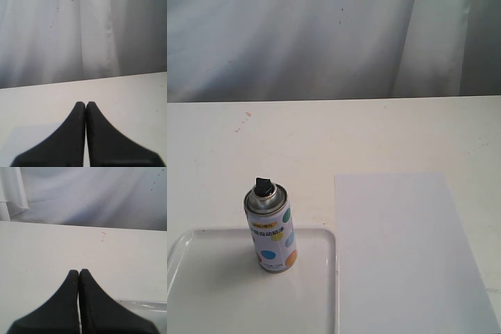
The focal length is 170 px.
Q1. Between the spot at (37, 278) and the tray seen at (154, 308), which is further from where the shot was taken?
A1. The spot at (37, 278).

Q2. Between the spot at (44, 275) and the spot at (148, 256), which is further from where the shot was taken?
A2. The spot at (148, 256).

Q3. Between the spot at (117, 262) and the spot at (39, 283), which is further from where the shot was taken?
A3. The spot at (117, 262).

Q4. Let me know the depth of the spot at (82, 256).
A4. 50.7 centimeters.

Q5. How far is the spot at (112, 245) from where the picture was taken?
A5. 57.4 centimeters.

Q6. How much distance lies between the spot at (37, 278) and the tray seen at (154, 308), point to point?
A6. 26.4 centimeters.

